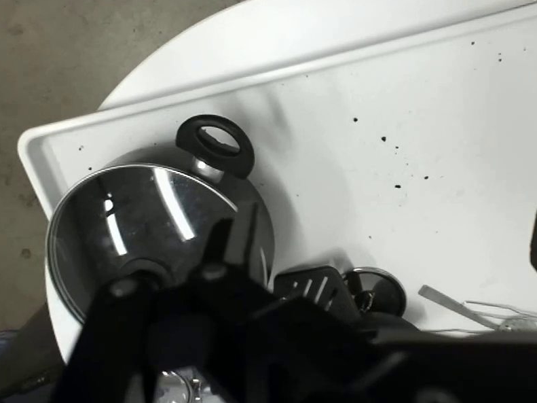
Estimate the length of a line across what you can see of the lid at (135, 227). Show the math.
True size ≈ 11.8 cm
Edges: (110, 167), (154, 273)
Size in the image = sqrt((154 - 110)^2 + (273 - 167)^2) = 115 px
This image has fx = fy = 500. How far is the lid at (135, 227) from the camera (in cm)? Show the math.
Depth = focal length * true size / size in the image = 500 * 11.8 / 115 = 51.3 cm
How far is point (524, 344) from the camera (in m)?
0.10
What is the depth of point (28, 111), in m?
1.40
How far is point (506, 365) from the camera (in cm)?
9.0
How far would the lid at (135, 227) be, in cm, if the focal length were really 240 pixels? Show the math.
Depth = focal length * true size / size in the image = 240 * 11.8 / 115 = 24.6 cm
